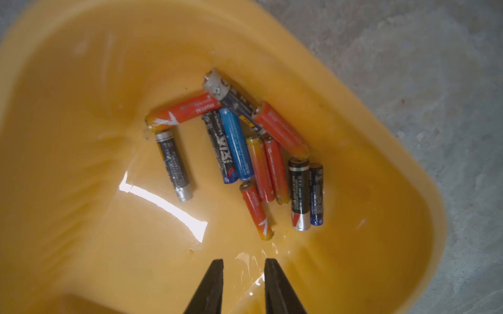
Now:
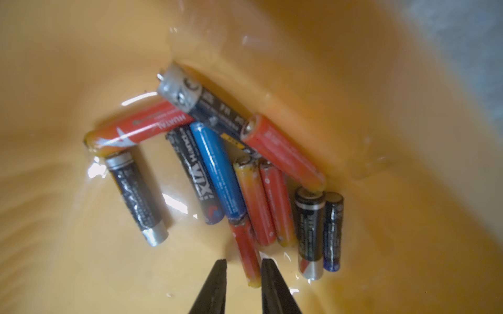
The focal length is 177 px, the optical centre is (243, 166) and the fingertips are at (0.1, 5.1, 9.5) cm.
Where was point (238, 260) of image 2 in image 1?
[247, 213]
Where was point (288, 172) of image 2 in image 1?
[283, 143]
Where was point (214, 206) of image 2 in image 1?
[233, 169]
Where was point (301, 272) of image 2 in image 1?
[294, 225]
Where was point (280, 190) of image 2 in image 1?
[278, 158]
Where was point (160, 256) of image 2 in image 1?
[186, 212]
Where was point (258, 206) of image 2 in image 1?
[263, 170]
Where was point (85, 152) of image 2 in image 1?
[142, 130]
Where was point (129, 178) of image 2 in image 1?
[170, 148]
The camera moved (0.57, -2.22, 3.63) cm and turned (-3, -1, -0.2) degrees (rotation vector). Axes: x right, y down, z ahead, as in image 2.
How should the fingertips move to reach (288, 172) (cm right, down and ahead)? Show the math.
Same point in image 1: (283, 143)
Lens distortion: small
Without the rotation = (283, 143) rotated by (3, 1, 0.2) degrees = (287, 134)
Parallax in y = 134 - 172 = -38 px
Pixels from centre = 134 - 166 = -32 px
Depth = (focal length * move down - pixels from centre * move ahead) / parallax = (177 * (-2.22) - (-32) * 3.63) / (-38) = (-392.94 - (-116.16)) / (-38) = -276.78 / (-38) = 7.3 cm
Right of the camera = (x - centre x) * depth / focal length = (288 - 243) * 7.3 / 177 = 1.9 cm
Down from the camera = (y - centre y) * depth / focal length = (172 - 166) * 7.3 / 177 = 0.2 cm
Offset = (right, down, depth) - fingertips = (1.9, 0.2, 7.3) - (0.1, 5.1, 9.5) = (1.8, -4.9, -2.2) cm
Between the fingers? no
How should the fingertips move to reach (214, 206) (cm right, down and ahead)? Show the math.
Same point in image 1: (233, 169)
Lens distortion: small
Without the rotation = (233, 169) rotated by (3, 1, 0.2) degrees = (236, 160)
Parallax in y = 160 - 206 = -46 px
Pixels from centre = 160 - 166 = -6 px
Depth = (focal length * move down - pixels from centre * move ahead) / parallax = (177 * (-2.22) - (-6) * 3.63) / (-46) = (-392.94 - (-21.78)) / (-46) = -371.16 / (-46) = 8.1 cm
Right of the camera = (x - centre x) * depth / focal length = (214 - 243) * 8.1 / 177 = -1.3 cm
Down from the camera = (y - centre y) * depth / focal length = (206 - 166) * 8.1 / 177 = 1.8 cm
Offset = (right, down, depth) - fingertips = (-1.3, 1.8, 8.1) - (0.1, 5.1, 9.5) = (-1.4, -3.3, -1.4) cm
Between the fingers? no
